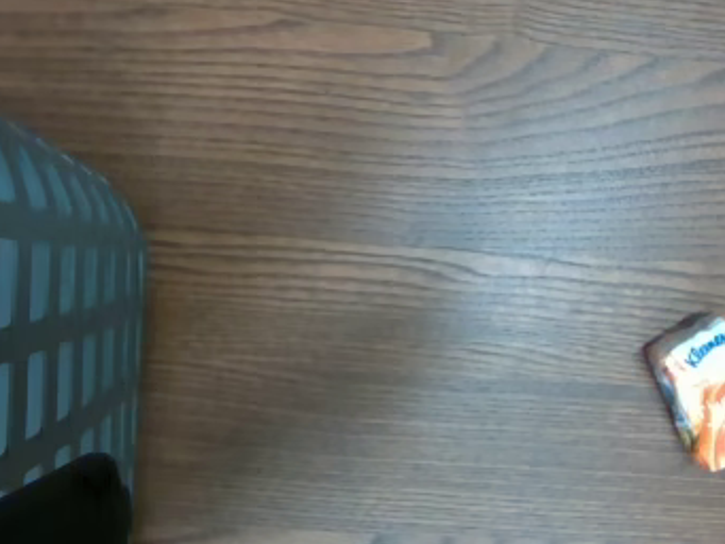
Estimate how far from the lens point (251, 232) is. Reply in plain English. Close to 39.7 centimetres.
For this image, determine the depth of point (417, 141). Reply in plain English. About 39.0 centimetres.
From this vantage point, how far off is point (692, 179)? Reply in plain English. About 38.1 centimetres.
